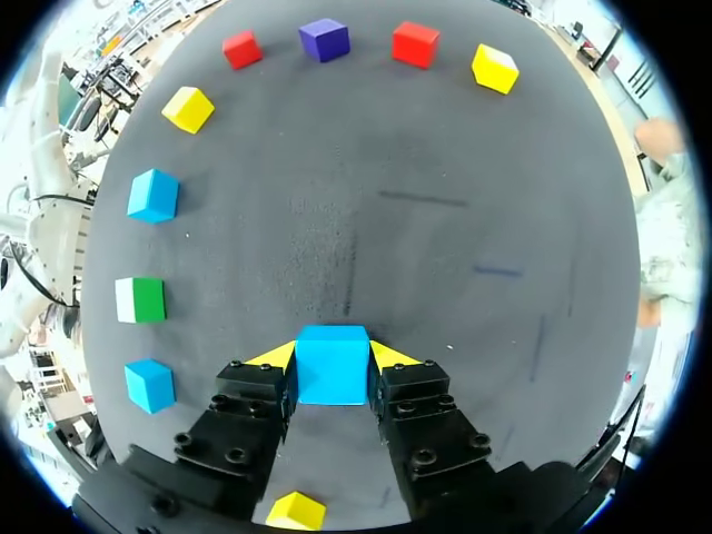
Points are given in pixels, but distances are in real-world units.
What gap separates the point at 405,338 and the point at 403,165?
9.8 centimetres

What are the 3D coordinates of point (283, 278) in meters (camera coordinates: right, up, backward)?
(-0.032, -0.011, -0.126)

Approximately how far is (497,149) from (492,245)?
7.0cm

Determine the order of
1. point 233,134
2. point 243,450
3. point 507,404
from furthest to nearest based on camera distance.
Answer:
point 233,134, point 507,404, point 243,450

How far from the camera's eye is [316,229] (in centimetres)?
12.8

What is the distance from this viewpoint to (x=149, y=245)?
0.467 feet

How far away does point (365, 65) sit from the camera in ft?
0.459

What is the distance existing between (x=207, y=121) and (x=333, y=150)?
12.0 cm

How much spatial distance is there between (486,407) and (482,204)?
0.415 feet

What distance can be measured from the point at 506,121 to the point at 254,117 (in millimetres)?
192

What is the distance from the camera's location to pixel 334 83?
14.0 cm

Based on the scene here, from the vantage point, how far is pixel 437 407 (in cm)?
5.8

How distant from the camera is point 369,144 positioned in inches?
5.14

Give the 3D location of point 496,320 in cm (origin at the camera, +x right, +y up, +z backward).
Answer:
(8.9, -3.6, -11.0)

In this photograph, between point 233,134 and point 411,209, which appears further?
point 233,134

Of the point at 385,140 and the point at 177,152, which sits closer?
the point at 385,140

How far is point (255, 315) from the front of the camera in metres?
0.126

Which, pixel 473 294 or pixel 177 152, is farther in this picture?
pixel 177 152

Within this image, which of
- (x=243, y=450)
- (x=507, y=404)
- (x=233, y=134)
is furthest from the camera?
(x=233, y=134)

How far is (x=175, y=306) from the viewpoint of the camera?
13.3cm

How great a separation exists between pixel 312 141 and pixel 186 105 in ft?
0.369

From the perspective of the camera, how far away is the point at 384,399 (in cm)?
6.6

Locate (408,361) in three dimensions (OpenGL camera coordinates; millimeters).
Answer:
(25, -37, -78)
